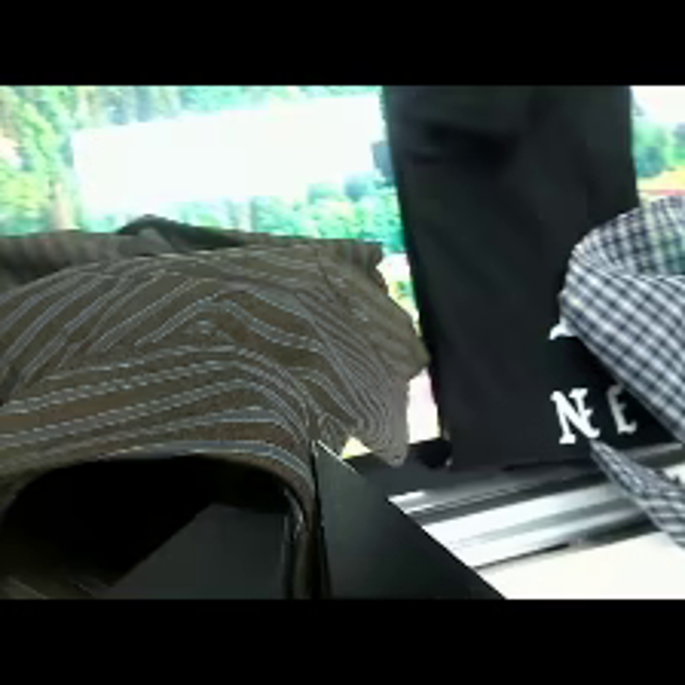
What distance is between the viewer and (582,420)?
55.2 centimetres

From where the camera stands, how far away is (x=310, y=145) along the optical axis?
0.541m

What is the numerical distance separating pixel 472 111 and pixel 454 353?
19.7 cm

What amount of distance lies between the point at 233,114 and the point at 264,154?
1.49 inches

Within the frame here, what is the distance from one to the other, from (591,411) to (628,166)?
8.24 inches

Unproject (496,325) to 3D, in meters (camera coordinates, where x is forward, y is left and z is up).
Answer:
(0.552, -0.158, 0.042)

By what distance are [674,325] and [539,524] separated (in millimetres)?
179

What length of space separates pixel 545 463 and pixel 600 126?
0.930 ft

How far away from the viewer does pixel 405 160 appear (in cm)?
55.2

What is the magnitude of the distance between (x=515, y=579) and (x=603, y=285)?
0.238 meters

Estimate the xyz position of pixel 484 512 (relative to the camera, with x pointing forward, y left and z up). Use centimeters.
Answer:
(54.6, -14.6, -10.4)

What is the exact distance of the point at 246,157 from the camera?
0.532 meters

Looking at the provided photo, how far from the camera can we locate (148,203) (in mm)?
517

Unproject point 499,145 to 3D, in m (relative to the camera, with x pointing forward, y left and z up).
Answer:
(0.567, -0.164, 0.189)

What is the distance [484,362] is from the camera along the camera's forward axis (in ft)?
1.796

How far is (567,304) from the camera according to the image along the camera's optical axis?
0.556 m

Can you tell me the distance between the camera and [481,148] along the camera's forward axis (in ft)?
1.849

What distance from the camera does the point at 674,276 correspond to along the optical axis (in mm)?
526
